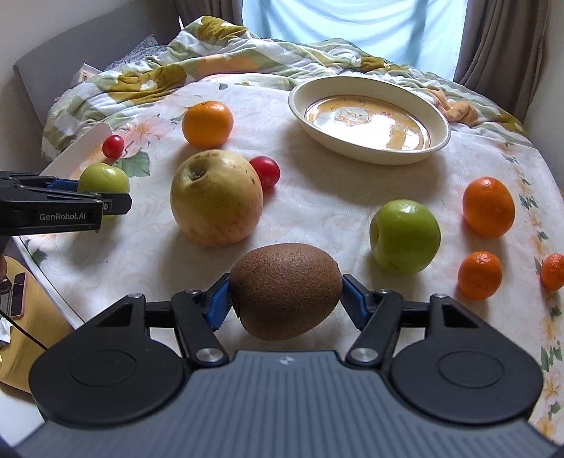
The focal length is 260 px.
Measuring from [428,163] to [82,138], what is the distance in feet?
1.406

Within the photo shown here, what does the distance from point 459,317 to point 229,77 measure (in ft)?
2.932

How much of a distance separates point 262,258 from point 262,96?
0.320m

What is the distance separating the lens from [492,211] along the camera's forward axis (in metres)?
0.175

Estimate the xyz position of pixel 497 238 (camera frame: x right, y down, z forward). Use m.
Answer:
(0.207, 0.021, 0.195)

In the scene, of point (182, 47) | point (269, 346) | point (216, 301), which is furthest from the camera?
point (182, 47)

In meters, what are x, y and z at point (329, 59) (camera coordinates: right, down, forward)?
(0.181, -0.640, 0.926)

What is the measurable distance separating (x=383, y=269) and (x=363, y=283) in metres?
0.020

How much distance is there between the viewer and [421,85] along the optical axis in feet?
2.655

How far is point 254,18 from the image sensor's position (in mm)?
1303

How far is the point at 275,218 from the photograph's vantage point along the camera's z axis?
215 millimetres

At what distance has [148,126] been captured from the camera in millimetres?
325

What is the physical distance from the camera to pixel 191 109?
0.844ft

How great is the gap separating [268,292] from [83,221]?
0.120 m

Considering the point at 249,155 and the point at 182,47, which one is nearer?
the point at 249,155

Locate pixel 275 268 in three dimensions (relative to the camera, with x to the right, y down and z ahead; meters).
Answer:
(-0.004, 0.023, 0.114)

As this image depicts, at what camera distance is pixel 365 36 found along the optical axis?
1183 millimetres

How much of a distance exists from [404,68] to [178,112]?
1020 millimetres

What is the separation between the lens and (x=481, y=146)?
11.69 inches

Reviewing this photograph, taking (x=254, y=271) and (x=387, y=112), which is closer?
(x=254, y=271)

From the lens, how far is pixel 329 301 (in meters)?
0.115

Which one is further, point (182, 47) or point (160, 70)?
point (182, 47)

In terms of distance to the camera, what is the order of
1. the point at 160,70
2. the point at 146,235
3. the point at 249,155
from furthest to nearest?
the point at 160,70 > the point at 249,155 > the point at 146,235
